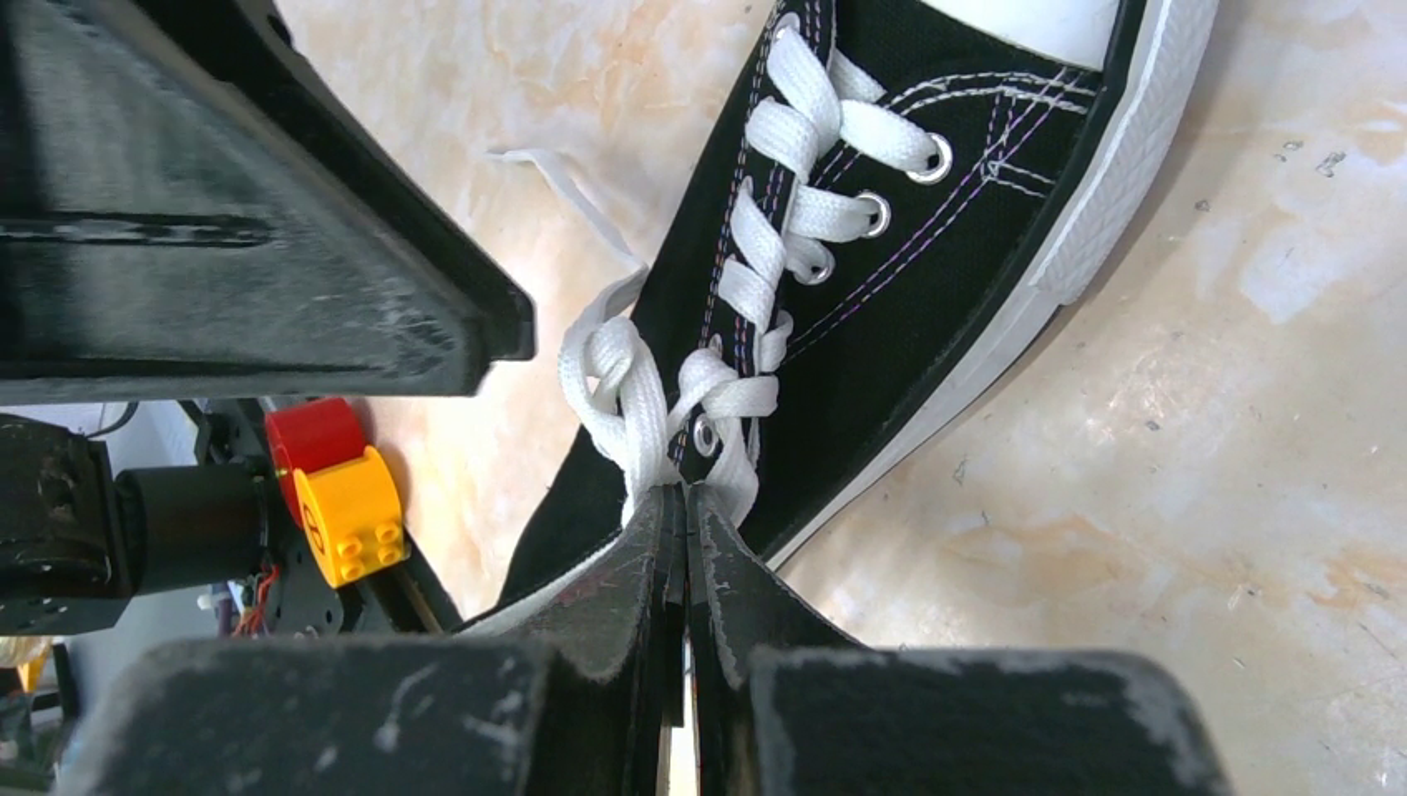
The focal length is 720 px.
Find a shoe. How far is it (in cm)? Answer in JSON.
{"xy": [929, 161], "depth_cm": 13.8}
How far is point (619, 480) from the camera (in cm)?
18.3
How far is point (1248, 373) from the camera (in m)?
0.134
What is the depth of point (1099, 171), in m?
0.127
